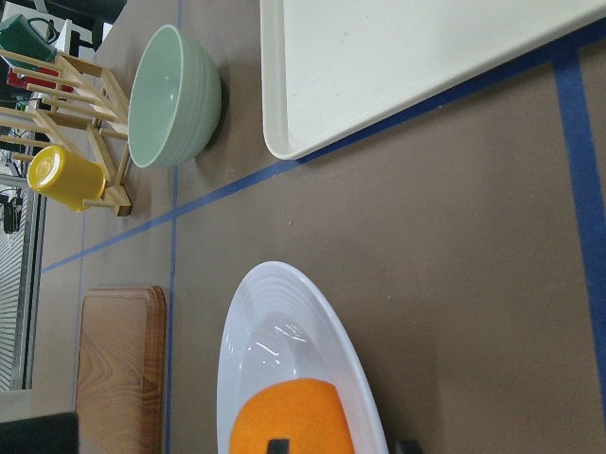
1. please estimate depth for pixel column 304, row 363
It's about 26.2 cm away.
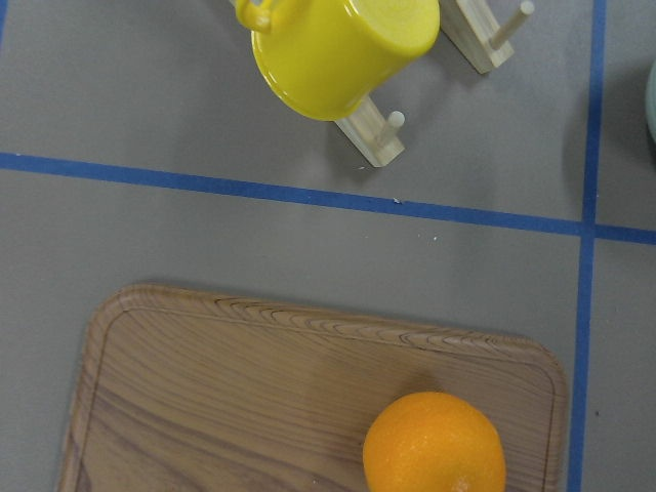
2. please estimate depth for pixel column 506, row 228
It's about 32.4 cm away.
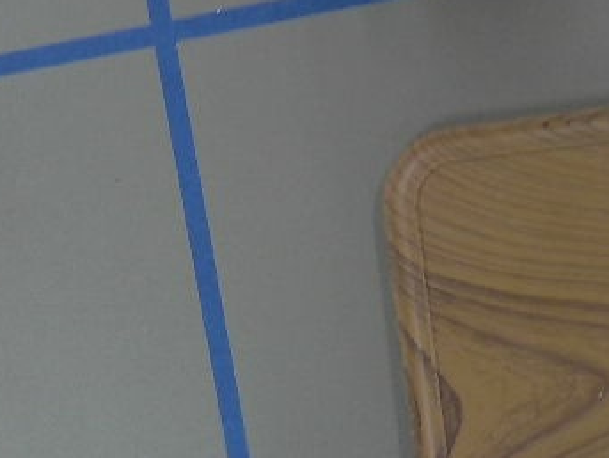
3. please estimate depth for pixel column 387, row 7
It's about 37.7 cm away.
